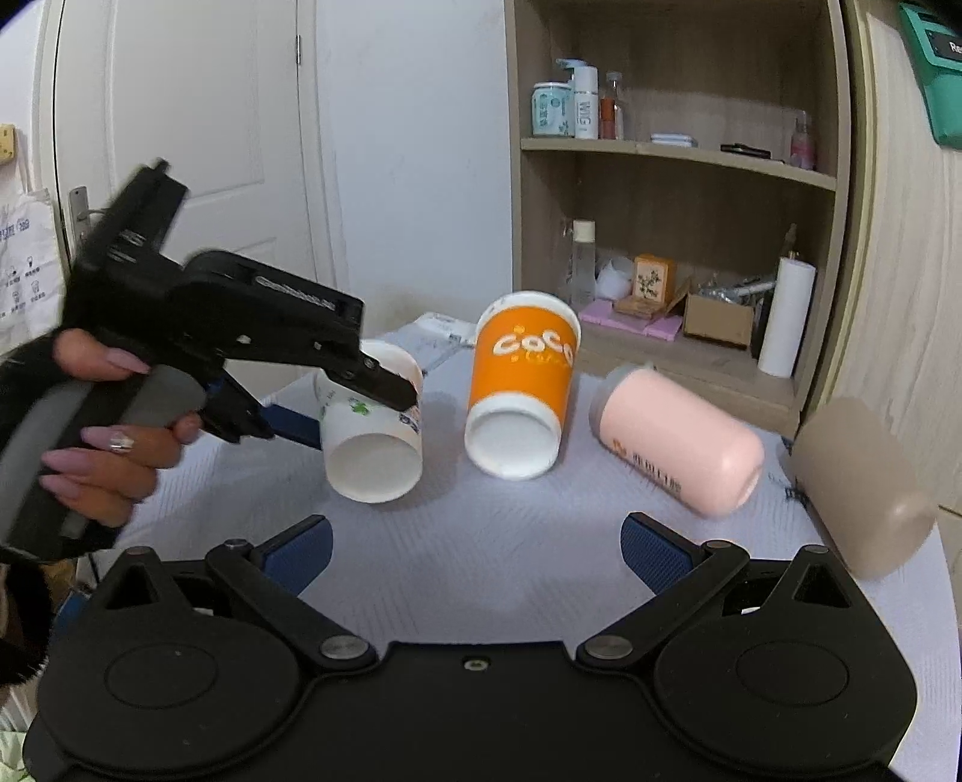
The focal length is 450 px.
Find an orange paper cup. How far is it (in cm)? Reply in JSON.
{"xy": [519, 385], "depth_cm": 27.5}
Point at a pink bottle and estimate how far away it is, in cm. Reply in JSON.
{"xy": [679, 438], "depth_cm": 24.4}
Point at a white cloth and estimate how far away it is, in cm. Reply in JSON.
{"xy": [481, 541], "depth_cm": 24.7}
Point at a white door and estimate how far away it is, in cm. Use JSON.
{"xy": [180, 150], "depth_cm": 79.7}
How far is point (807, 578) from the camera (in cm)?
7.0
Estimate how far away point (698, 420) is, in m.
0.24
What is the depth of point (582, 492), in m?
0.28
